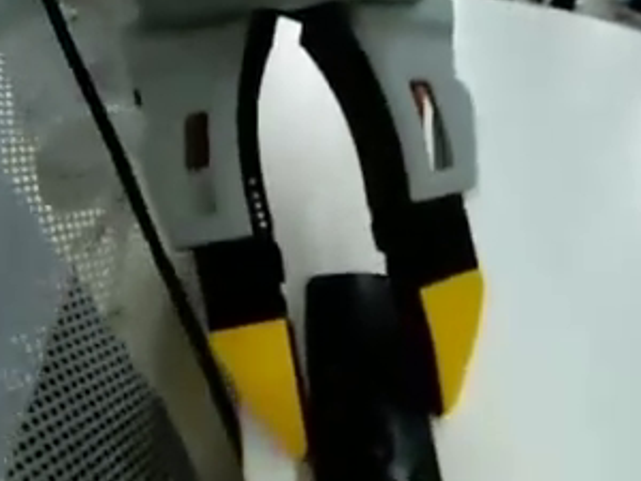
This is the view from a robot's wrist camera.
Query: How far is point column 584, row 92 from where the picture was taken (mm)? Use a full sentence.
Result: From where the picture was taken, point column 584, row 92 is about 350 mm away.
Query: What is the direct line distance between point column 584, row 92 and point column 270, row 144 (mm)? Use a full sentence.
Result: A straight line from point column 584, row 92 to point column 270, row 144 would be 292 mm long.
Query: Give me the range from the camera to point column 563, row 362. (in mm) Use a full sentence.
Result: Point column 563, row 362 lies at roughly 150 mm from the camera.
